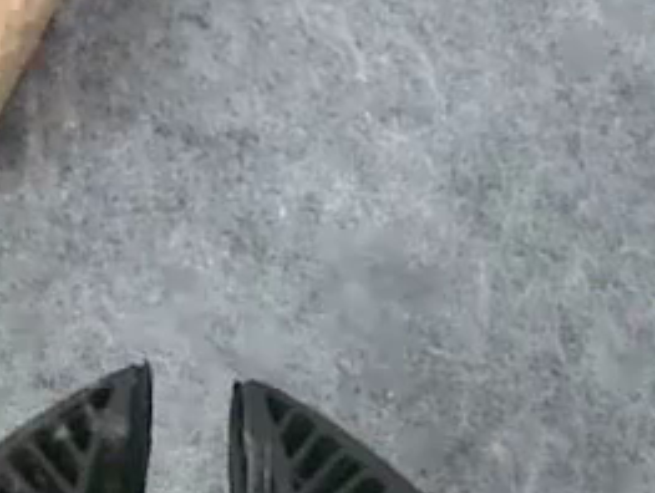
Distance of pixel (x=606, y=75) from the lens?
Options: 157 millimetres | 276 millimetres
276 millimetres
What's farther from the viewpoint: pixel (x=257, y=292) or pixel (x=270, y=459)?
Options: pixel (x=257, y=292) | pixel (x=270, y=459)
pixel (x=257, y=292)
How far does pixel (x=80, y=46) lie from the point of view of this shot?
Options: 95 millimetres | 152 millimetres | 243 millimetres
243 millimetres
